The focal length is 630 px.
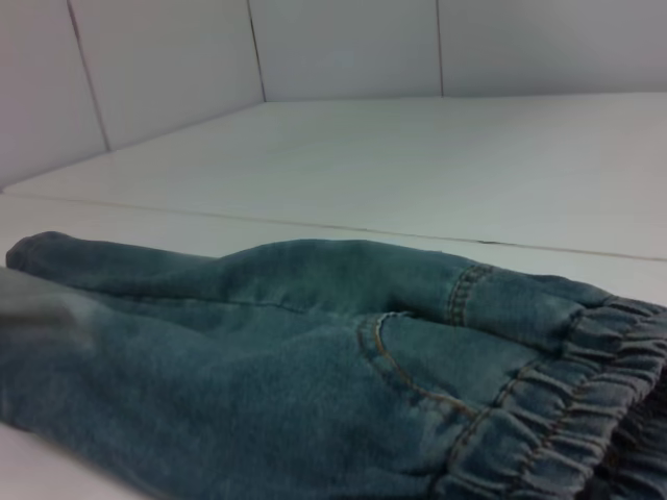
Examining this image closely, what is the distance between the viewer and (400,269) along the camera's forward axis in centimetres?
33.4

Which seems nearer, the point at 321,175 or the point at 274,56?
the point at 321,175

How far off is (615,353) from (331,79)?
1006mm

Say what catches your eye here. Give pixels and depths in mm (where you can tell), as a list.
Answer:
- back pocket (418, 365): 262 mm
- elastic band (583, 384)

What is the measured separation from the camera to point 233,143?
0.991m

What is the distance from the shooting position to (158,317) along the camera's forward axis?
1.344 ft

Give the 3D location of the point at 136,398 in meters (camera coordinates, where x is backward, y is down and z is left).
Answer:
(-0.289, 0.067, 0.093)

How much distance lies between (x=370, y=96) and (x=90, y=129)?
482 millimetres

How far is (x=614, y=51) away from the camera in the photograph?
0.940m

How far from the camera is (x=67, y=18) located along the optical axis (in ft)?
2.977

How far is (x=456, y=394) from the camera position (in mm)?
247

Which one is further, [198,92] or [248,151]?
[198,92]

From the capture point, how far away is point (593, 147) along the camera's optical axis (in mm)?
701

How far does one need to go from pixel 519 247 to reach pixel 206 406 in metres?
0.278

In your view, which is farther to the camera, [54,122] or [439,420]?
[54,122]

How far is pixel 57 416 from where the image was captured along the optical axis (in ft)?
1.003

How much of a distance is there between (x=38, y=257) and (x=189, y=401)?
291mm

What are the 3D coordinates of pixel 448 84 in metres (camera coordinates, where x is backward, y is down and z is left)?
(-1.075, -0.283, -0.184)
